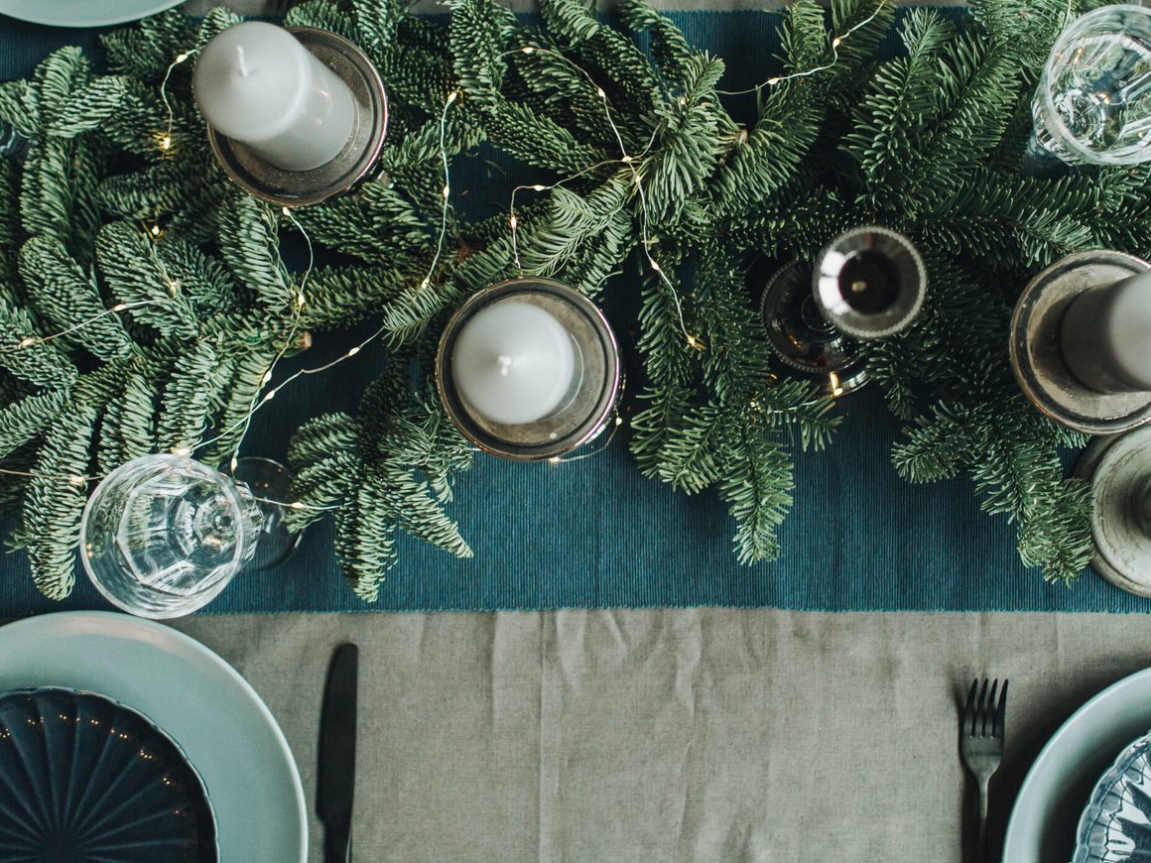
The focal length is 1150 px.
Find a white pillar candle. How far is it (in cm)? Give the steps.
Location: (273, 96)
Opposite edges: (203, 49), (344, 146)
Size in the image = √((344 − 203)² + (146 − 49)²) = 171 px
Physical size ≈ 8.5 cm
Distance = focal length × physical size ÷ size in the image = 1150 × 8.5 ÷ 171 = 57.2 cm
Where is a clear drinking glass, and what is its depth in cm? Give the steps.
Location: (167, 535)
Opposite edges: (81, 561), (257, 507)
Size in the image = √((257 − 81)² + (561 − 507)²) = 184 px
Physical size ≈ 10.6 cm
Distance = focal length × physical size ÷ size in the image = 1150 × 10.6 ÷ 184 = 66.2 cm
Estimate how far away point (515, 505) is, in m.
0.762
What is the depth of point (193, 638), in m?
0.755
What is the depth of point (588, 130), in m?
0.684
